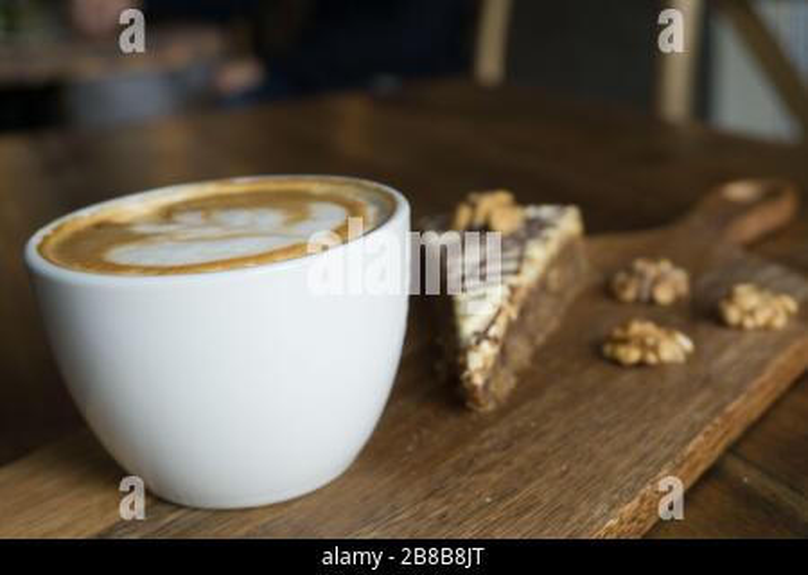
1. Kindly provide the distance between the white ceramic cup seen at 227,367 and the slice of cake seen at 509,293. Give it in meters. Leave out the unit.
0.130
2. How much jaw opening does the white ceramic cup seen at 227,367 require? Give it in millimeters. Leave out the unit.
88
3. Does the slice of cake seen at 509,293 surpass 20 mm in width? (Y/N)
Y
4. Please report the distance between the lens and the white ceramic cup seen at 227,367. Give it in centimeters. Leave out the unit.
36.5
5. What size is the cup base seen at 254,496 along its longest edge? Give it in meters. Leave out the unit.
0.054
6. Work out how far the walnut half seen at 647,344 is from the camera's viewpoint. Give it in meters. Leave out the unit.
0.456
